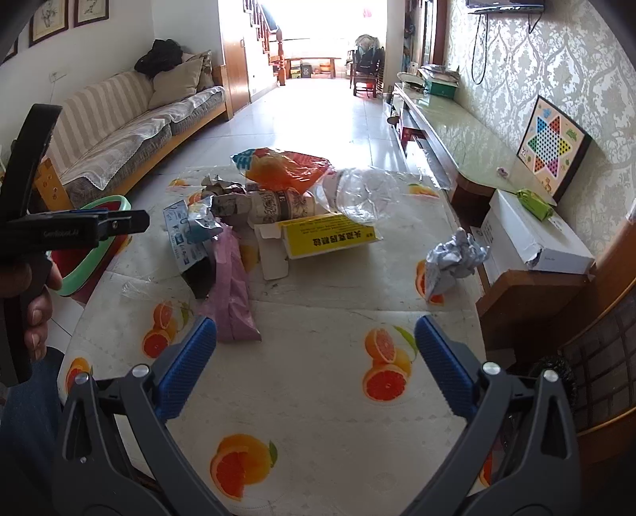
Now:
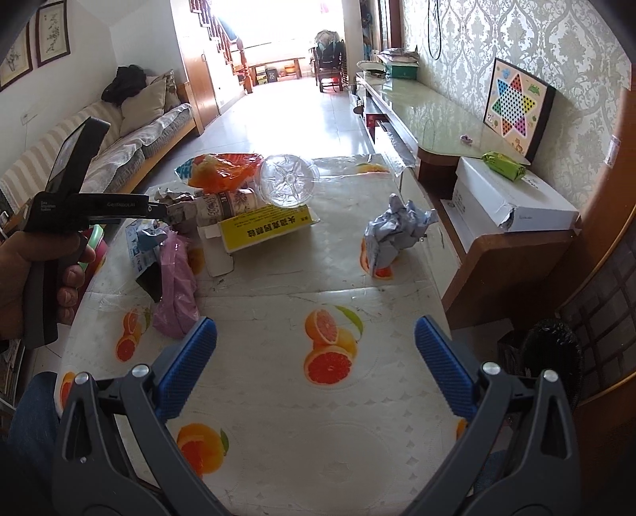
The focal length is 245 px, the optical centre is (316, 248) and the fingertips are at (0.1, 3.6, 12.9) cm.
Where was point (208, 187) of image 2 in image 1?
[266, 183]
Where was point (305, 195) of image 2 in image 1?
[383, 215]
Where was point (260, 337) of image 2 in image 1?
[319, 350]
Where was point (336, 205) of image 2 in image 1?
[392, 223]
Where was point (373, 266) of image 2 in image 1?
[430, 292]
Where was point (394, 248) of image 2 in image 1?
[453, 278]
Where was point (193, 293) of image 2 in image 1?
[247, 296]
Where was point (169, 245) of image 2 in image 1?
[224, 241]
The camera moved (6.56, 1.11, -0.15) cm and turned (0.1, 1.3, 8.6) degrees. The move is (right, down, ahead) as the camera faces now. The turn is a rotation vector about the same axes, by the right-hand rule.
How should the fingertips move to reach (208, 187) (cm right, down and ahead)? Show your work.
In image 1: (266, 183)
Lens distortion: too large to triangulate
Depth ≈ 30.1 cm
Right of the camera ≈ -14.6 cm
Down from the camera ≈ -8.2 cm
Offset = (right, down, depth) - fingertips = (-14.6, -8.2, 30.1) - (0.1, 3.6, 12.9) = (-14.7, -11.8, 17.2) cm
Would closing now pinch that exact spot? no
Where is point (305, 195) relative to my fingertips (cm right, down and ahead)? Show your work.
In image 1: (383, 215)
Lens distortion: small
Without the rotation = (383, 215) rotated by (-0.1, -1.3, -8.6) degrees = (371, 206)
Shift in x = 371 - 305 = 66 px
Pixels from centre = 371 - 316 = 55 px
Depth = (focal length * move right - pixels from centre * move ahead) / shift = (245 * 6.56 - 55 * (-0.15)) / 66 = (1607.2 - (-8.25)) / 66 = 1615.45 / 66 = 24.5 cm
Right of the camera = (x - centre x) * depth / focal length = (305 - 316) * 24.5 / 245 = -1.1 cm
Down from the camera = (y - centre y) * depth / focal length = (195 - 248) * 24.5 / 245 = -5.3 cm
Offset = (right, down, depth) - fingertips = (-1.1, -5.3, 24.5) - (0.1, 3.6, 12.9) = (-1.2, -8.9, 11.6) cm
Would closing now pinch that exact spot? no
